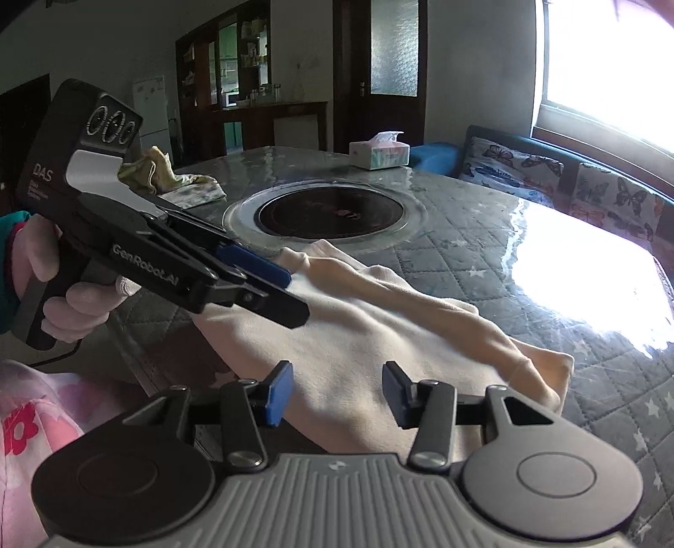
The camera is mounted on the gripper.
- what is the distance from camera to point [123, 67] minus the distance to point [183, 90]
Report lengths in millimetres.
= -963
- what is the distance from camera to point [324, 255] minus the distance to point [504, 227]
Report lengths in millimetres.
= -106
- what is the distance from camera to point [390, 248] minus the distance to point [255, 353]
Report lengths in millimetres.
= 175
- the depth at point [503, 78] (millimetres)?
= 1488
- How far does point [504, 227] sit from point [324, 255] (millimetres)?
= 306
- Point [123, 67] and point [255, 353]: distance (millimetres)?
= 4790
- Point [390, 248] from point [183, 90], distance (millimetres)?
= 4964
